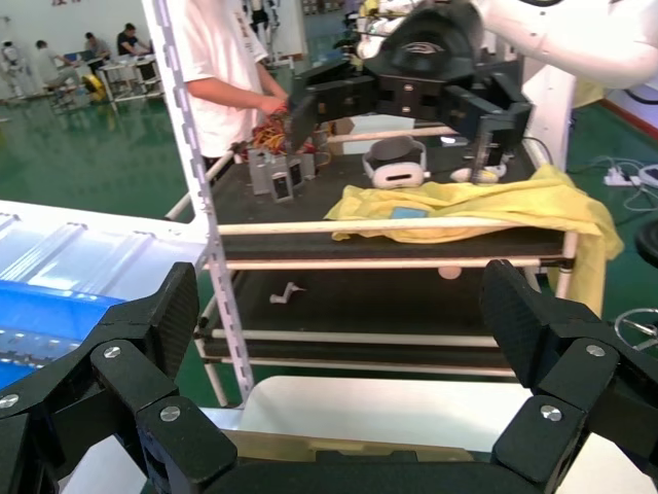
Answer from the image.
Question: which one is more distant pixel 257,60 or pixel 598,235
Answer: Pixel 257,60.

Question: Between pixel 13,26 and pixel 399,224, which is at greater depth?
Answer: Pixel 13,26.

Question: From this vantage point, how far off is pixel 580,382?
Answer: 94 mm.

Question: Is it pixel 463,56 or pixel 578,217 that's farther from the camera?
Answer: Pixel 578,217.

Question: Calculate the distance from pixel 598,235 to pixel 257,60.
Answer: 1446 mm.

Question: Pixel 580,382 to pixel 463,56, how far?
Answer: 302 mm.

